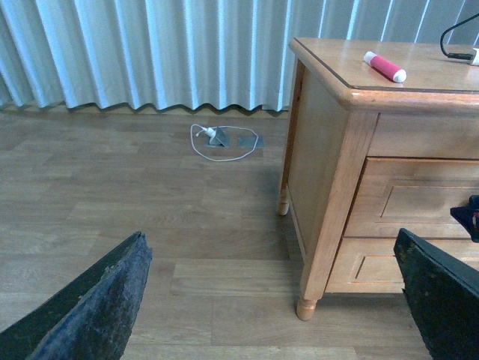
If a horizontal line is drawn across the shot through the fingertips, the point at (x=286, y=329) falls below it.
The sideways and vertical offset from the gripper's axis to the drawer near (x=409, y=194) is 24 cm to the right and 17 cm down.
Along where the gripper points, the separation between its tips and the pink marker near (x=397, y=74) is 30 cm.
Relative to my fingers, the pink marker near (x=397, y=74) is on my right.
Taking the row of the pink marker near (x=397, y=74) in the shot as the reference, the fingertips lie below it.
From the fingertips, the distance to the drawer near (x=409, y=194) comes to 41 cm.
